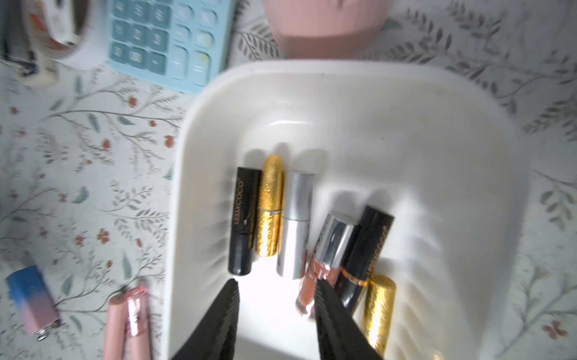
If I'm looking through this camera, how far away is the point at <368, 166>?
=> Approx. 14.6 cm
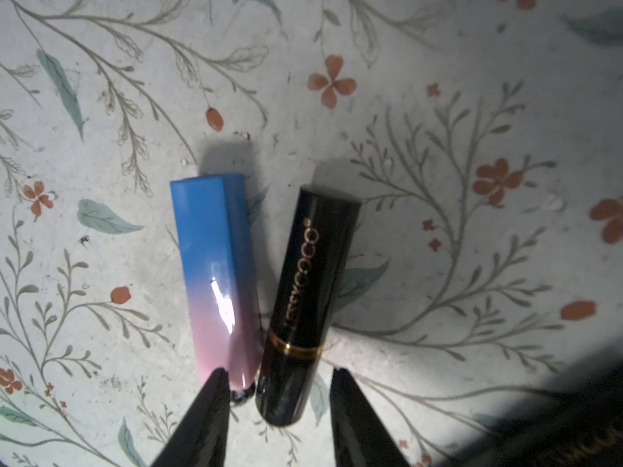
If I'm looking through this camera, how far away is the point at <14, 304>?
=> Approx. 13.0 cm
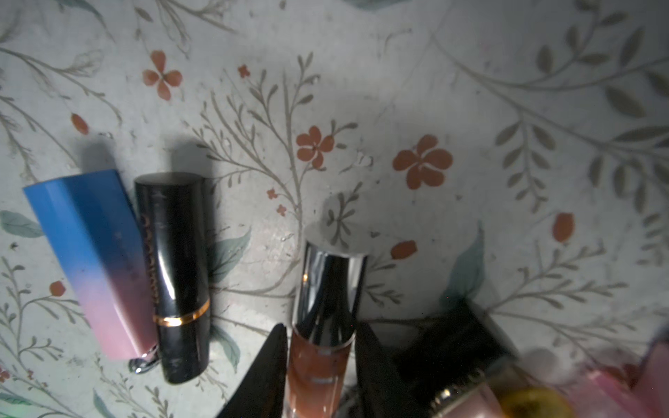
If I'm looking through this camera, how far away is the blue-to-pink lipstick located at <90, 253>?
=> Approx. 8.0 cm
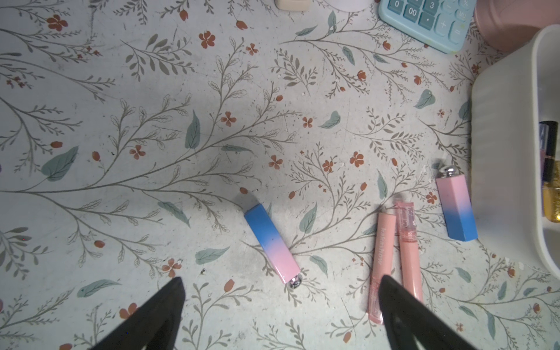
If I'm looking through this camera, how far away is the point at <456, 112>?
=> Approx. 25.0 cm
